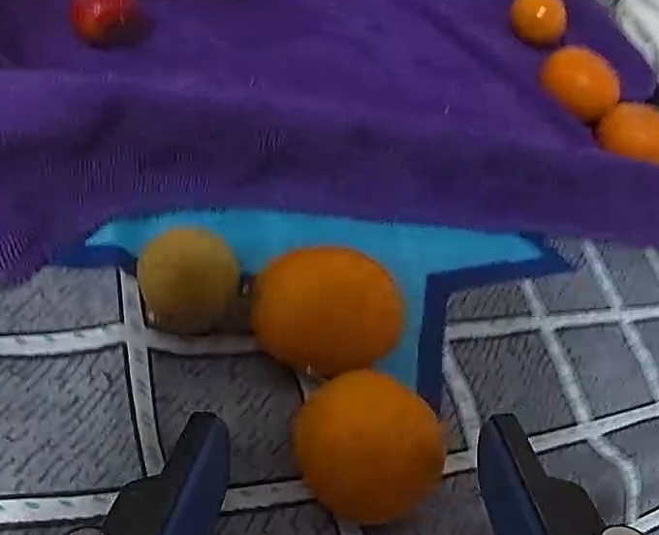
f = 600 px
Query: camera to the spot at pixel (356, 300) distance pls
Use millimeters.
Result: 134 millimeters
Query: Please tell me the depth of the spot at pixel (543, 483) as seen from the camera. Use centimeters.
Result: 8.8 centimeters
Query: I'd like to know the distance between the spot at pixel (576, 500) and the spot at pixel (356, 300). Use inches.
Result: 2.6 inches
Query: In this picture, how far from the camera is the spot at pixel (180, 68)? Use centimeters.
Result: 19.0 centimeters
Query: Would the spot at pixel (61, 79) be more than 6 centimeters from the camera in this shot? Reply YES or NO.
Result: YES
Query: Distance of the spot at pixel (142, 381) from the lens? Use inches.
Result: 5.0 inches
